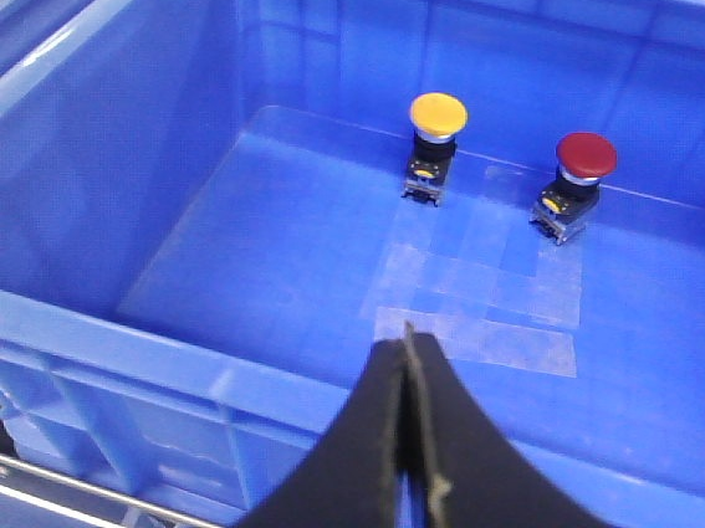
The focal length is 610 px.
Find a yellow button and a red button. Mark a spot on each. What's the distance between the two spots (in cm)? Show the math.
Yellow button: at (438, 114), depth: about 40.6 cm
Red button: at (587, 154), depth: about 39.4 cm
Difference in the image plane: about 9.9 cm
Depth difference = 40.6 - 39.4 = 1.2 cm
Total distance = sqrt(difference in the image plane^2 + depth difference^2) = sqrt(9.9^2 + 1.2^2) = 10.0 cm
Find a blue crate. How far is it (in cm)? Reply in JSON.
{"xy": [214, 245], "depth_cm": 41.5}
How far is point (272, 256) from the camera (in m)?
0.415
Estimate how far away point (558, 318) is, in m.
0.405
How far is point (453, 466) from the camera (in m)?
0.072
